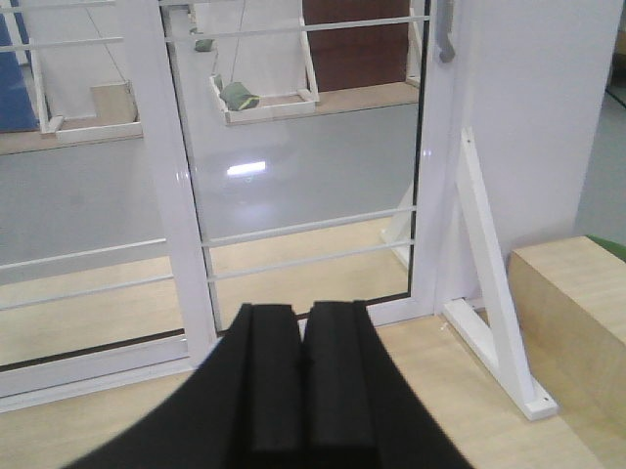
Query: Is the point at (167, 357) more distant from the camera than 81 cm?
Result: Yep.
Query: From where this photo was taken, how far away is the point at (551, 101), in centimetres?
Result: 120.9 cm.
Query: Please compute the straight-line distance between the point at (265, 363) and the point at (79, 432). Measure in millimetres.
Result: 1227 mm.
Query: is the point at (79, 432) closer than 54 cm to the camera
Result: Nope.
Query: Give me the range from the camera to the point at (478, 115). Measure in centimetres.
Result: 117.8 cm.
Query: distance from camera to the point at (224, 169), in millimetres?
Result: 1103 mm.
